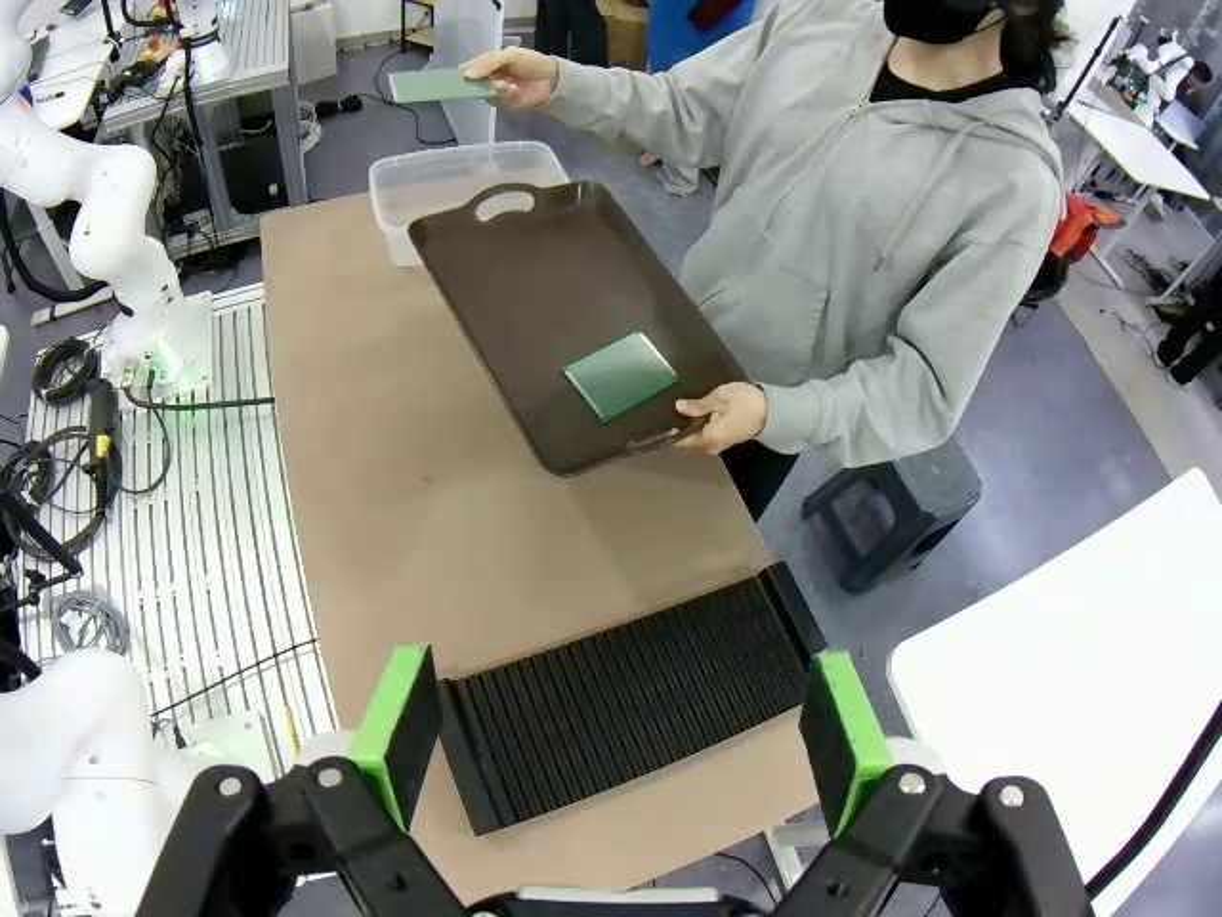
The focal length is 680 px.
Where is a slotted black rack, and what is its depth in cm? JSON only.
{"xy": [545, 730], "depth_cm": 73.6}
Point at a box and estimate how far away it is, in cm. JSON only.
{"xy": [625, 52], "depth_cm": 294.5}
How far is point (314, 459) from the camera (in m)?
0.873
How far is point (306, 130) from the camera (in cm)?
243.5
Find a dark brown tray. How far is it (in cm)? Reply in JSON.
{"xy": [545, 285], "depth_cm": 84.4}
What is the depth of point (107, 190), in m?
0.708
